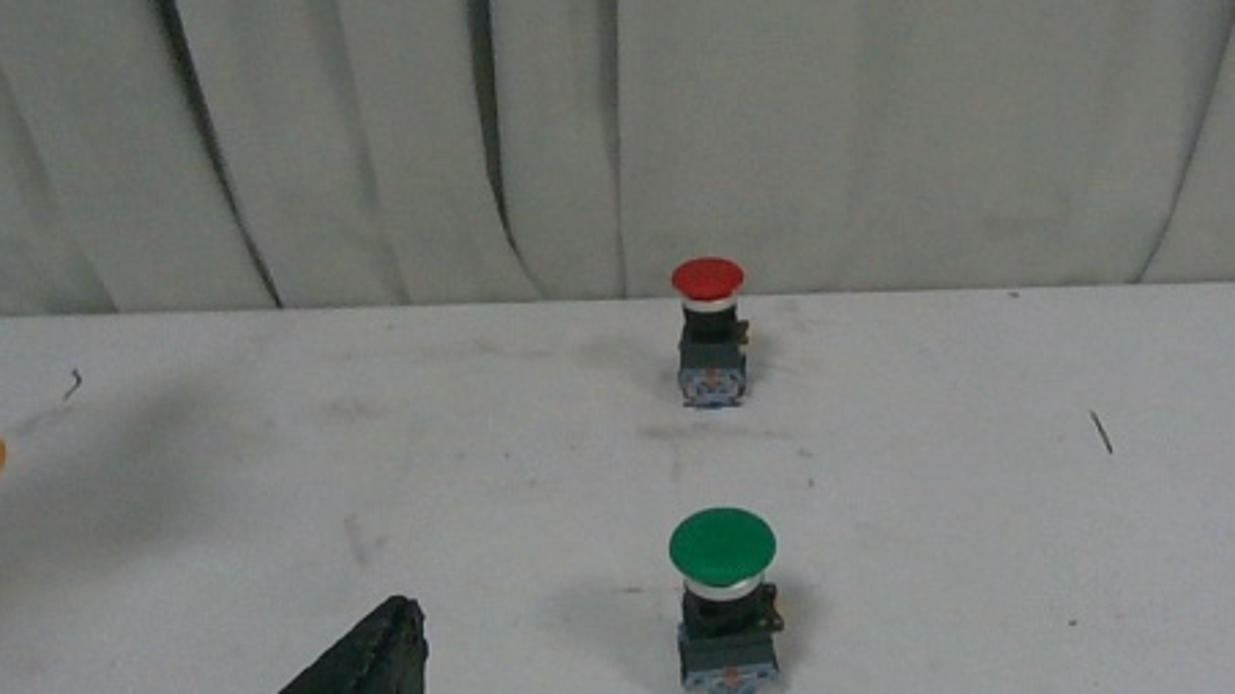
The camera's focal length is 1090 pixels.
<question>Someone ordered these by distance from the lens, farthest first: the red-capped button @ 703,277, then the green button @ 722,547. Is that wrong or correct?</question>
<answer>Correct</answer>
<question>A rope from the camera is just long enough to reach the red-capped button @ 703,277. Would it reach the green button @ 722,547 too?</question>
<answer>Yes</answer>
